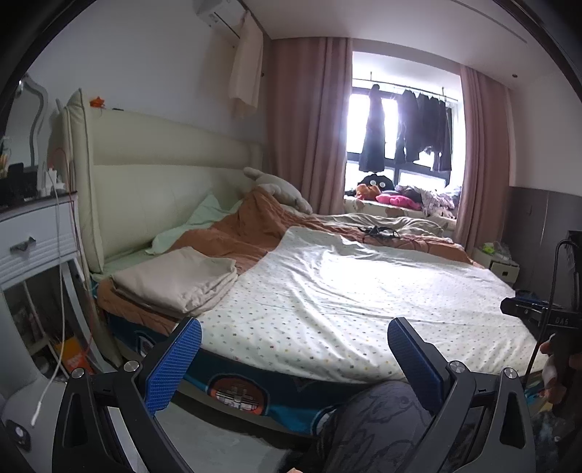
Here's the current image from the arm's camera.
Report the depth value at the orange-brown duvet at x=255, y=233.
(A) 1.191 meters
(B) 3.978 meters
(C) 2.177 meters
(A) 1.191 meters
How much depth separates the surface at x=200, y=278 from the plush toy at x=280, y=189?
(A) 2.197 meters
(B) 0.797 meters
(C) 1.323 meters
(B) 0.797 meters
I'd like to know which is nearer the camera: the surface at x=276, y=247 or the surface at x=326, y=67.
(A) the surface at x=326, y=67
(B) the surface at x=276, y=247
(B) the surface at x=276, y=247
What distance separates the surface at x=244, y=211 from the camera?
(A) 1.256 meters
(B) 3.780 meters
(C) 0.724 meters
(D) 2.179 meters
(A) 1.256 meters
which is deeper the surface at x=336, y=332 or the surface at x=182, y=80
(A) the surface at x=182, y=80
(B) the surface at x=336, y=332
(A) the surface at x=182, y=80
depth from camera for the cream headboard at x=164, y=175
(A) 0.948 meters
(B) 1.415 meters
(A) 0.948 meters
